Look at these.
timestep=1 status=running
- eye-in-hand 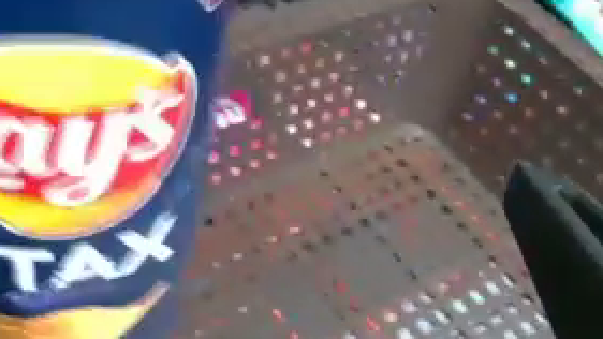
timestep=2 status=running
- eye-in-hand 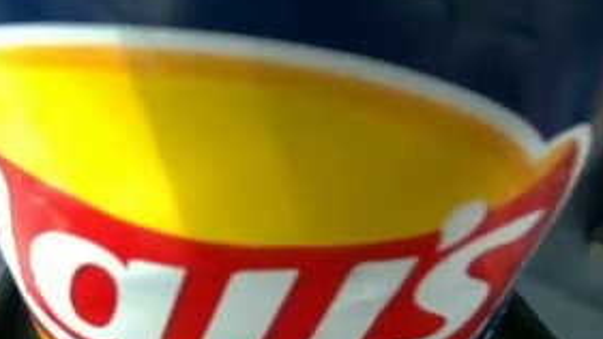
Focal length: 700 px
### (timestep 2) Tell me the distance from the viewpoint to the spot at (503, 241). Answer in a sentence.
The camera's distance to the spot at (503, 241) comes out to 0.058 m.

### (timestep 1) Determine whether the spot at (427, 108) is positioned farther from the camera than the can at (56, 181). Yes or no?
yes

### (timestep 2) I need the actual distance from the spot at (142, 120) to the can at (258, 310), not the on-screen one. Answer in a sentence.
From the spot at (142, 120) to the can at (258, 310) it is 0.019 m.

